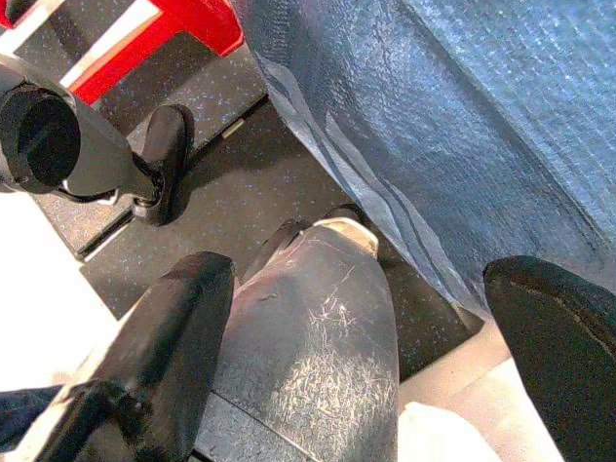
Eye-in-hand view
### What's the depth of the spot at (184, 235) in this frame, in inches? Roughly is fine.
In camera coordinates, the spot at (184, 235) has a depth of 26 in.

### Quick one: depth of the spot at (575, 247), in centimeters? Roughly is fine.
The distance from the camera to the spot at (575, 247) is 13 cm.

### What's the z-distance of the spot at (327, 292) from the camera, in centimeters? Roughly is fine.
The distance between the lens and the spot at (327, 292) is 15 cm.

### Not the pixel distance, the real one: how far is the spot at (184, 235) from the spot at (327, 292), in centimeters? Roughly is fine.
The spot at (184, 235) and the spot at (327, 292) are 56 cm apart.

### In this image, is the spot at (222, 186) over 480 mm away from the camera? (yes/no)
yes

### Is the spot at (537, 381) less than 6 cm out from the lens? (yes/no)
no

